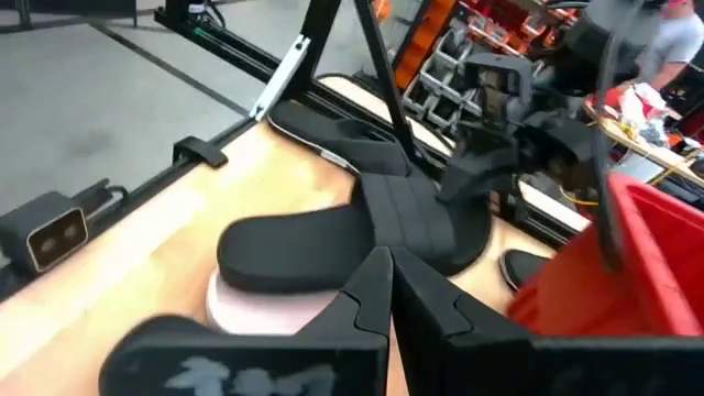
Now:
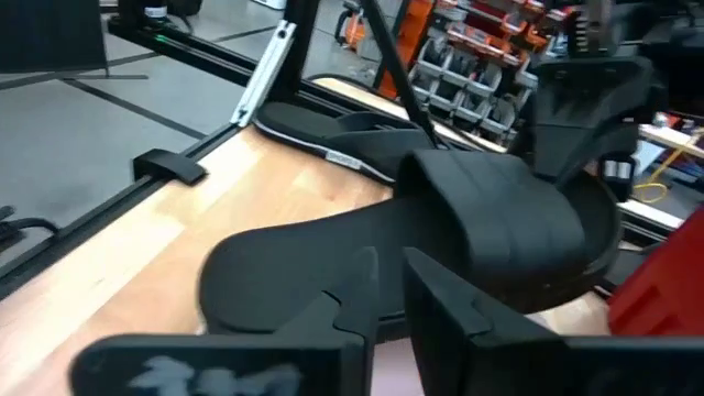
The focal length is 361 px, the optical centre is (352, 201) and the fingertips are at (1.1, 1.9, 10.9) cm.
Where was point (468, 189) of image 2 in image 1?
[387, 206]
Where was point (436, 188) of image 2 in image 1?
[367, 203]
